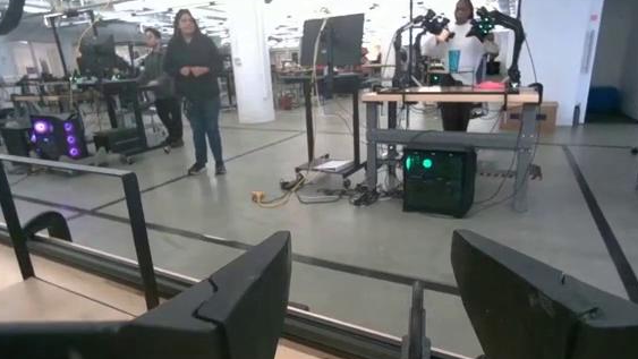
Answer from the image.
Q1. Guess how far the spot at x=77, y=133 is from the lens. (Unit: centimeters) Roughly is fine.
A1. 410 cm.

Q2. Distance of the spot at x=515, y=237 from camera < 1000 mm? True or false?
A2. False.

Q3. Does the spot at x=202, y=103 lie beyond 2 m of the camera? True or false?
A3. True.

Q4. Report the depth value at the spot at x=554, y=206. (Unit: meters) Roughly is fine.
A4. 2.68 m.

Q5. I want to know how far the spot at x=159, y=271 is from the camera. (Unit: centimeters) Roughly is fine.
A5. 47 cm.

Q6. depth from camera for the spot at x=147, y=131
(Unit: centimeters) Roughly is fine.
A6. 504 cm.

